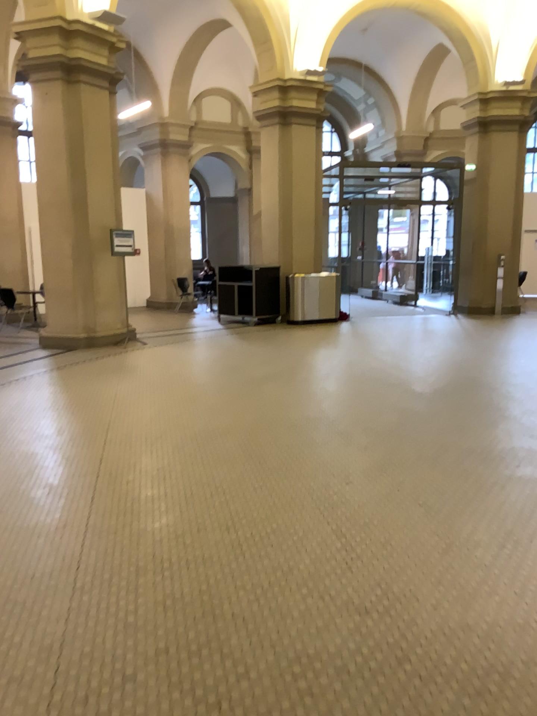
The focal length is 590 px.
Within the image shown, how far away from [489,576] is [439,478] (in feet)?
3.78

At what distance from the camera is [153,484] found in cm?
382

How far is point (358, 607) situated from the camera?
2.49 meters

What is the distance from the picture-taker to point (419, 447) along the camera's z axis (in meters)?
4.42

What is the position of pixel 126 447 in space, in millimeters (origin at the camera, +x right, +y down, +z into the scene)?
(-1085, 692, 4469)

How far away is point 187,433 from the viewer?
15.7 ft

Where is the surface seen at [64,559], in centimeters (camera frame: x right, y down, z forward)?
(-101, 100, 290)

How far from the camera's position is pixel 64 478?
390cm

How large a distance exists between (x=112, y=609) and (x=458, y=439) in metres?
3.02

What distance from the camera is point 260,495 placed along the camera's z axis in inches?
143

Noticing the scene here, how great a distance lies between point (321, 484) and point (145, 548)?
1.25 metres

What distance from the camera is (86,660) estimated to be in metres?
2.19

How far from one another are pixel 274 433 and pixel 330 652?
2.63m

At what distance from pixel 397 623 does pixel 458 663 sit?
0.29 m

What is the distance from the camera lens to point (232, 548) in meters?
2.98

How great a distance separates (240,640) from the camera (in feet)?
7.48

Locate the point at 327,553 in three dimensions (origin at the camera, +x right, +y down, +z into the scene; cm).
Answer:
(28, 98, 292)
